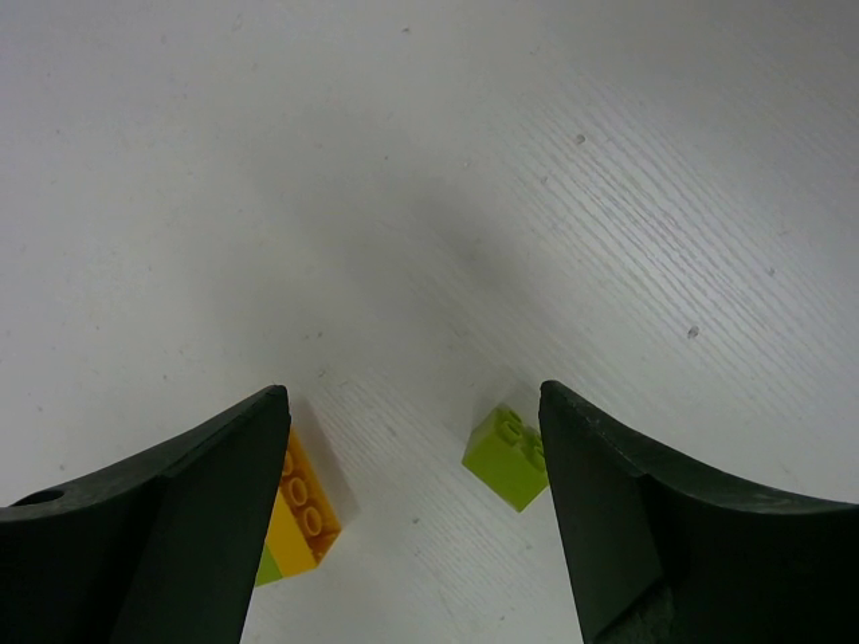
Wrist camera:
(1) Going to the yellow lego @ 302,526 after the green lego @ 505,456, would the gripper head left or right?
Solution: Left.
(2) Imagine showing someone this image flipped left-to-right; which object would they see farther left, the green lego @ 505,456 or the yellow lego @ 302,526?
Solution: The green lego.
